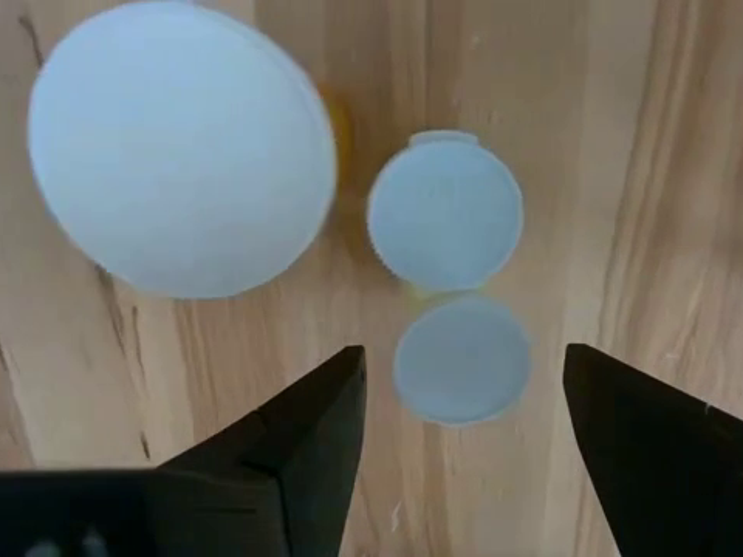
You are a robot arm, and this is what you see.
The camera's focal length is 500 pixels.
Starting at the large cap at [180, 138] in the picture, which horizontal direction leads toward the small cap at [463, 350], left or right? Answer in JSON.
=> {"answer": "right"}
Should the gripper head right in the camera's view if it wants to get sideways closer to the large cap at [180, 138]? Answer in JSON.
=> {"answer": "no"}
